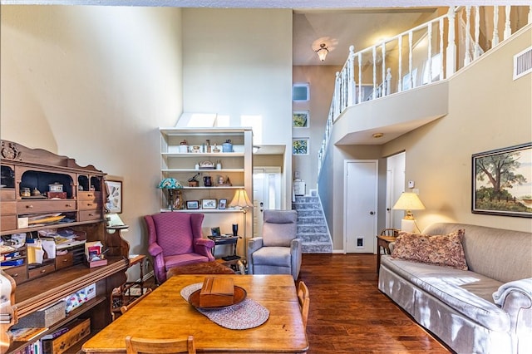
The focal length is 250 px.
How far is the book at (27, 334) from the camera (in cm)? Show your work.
Edge pixels: (11, 335), (48, 329)
Actual size: about 23.0 cm
Size in the image = sqrt((48 - 11)^2 + (335 - 329)^2) = 37 px
Distance = focal length * actual size / size in the image = 250 * 23.0 / 37 = 155.4 cm
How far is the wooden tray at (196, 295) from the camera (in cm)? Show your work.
Edge pixels: (187, 300), (246, 294)
Actual size: about 36.5 cm
Size in the image = sqrt((246 - 187)^2 + (300 - 294)^2) = 59 px
Distance = focal length * actual size / size in the image = 250 * 36.5 / 59 = 154.7 cm
